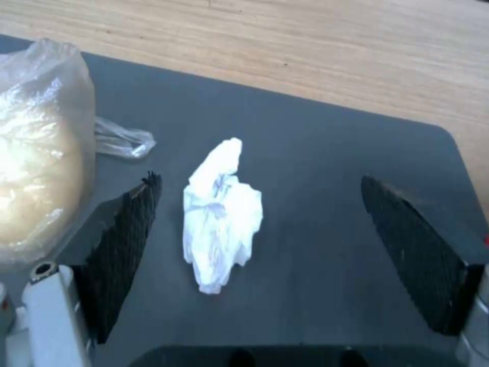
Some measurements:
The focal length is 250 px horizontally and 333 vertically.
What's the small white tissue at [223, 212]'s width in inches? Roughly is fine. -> About 2 inches.
